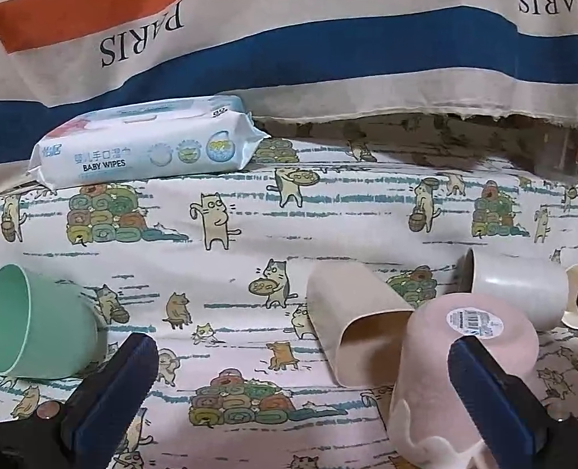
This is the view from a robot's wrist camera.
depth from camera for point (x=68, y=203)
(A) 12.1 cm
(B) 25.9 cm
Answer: (B)
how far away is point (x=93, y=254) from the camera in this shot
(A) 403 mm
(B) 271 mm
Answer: (B)
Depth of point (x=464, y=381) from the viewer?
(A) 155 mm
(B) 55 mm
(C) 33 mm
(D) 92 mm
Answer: (D)
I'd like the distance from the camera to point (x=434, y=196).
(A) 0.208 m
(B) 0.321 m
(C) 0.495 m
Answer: (B)
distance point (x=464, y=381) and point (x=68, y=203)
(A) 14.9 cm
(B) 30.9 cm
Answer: (B)
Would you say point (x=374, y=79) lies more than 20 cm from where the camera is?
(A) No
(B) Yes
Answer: (B)
